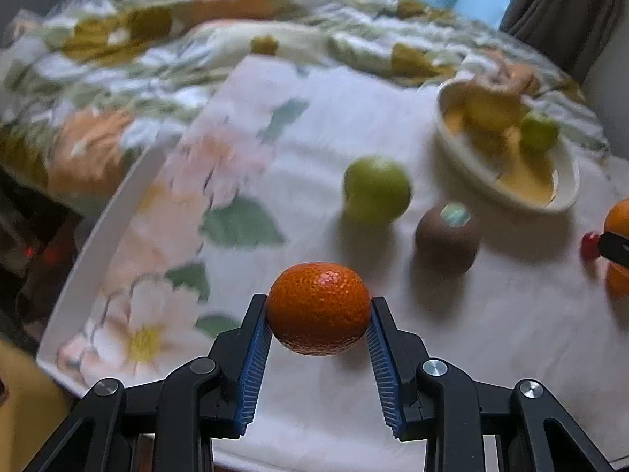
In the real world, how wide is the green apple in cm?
5.2 centimetres

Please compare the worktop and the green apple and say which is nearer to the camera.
the worktop

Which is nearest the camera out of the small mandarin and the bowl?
the small mandarin

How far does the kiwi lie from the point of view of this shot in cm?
22.4 centimetres

